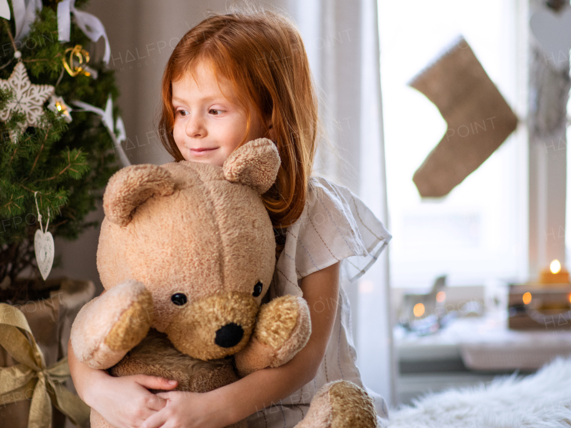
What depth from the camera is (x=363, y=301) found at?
1435 mm

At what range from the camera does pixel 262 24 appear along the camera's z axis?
34.9 inches

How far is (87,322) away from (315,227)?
39 cm

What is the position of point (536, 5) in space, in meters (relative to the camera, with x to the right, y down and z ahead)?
(0.72, -0.60, 1.69)

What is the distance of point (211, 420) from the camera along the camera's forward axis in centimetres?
68

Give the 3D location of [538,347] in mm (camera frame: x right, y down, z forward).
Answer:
(659, 349, 1563)

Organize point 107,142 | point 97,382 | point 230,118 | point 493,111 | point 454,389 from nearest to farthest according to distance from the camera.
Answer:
point 97,382, point 230,118, point 107,142, point 454,389, point 493,111

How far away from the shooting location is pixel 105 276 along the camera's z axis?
0.71m

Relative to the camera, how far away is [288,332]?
67cm

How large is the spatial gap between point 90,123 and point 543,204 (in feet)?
4.35

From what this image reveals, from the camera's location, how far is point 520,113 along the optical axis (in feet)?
5.76

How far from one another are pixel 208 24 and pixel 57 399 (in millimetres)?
669

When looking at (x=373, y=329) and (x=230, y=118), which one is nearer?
(x=230, y=118)

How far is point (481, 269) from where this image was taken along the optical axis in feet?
6.01

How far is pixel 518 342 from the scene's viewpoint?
1.56 metres

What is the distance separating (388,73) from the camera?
1.71 m

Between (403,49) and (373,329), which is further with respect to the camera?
(403,49)

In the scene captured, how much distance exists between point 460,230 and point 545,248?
24 cm

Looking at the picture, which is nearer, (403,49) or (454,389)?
(454,389)

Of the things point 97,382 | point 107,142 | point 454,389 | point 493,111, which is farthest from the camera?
point 493,111

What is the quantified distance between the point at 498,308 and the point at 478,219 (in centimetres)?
27

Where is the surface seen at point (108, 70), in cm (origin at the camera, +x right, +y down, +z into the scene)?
(-38, -30, 119)

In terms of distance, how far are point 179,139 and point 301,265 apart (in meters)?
0.27
